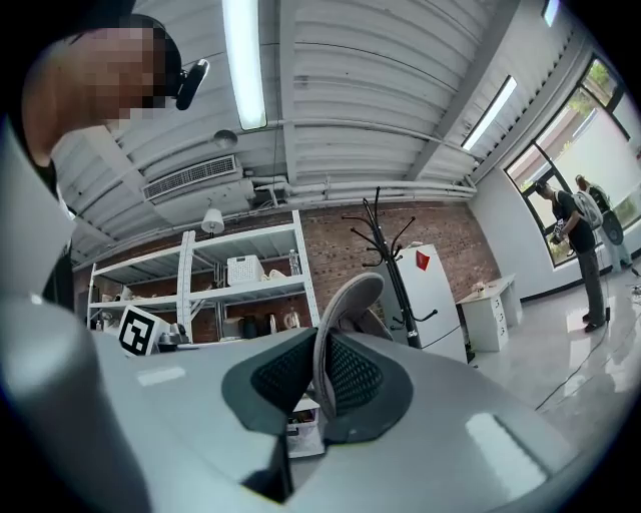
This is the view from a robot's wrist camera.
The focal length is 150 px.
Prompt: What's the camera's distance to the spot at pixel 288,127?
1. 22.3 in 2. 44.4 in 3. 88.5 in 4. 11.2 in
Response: 2

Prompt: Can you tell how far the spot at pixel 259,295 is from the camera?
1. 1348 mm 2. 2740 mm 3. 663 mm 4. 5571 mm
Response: 1

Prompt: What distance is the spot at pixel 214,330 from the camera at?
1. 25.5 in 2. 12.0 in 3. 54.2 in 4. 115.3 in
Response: 3

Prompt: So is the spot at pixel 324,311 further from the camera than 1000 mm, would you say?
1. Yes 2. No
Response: 1

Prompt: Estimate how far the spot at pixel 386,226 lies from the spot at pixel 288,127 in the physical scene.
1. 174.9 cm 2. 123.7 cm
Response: 1

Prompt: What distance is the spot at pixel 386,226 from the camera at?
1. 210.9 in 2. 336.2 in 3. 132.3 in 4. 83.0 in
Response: 4

